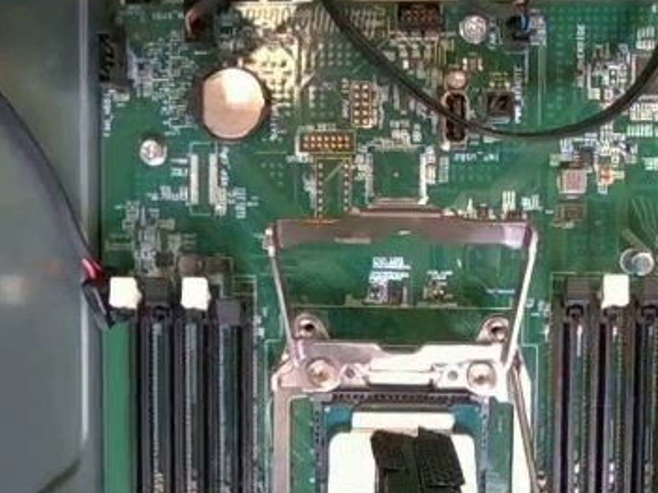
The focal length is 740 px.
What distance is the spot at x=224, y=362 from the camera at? about 0.222 m
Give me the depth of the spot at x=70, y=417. about 0.213 m
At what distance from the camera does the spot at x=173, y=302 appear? about 0.212 m
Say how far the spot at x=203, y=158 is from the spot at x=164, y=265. about 0.034 m
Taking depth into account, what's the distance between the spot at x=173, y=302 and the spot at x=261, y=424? about 0.046 m
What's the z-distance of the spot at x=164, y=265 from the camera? about 0.225 m
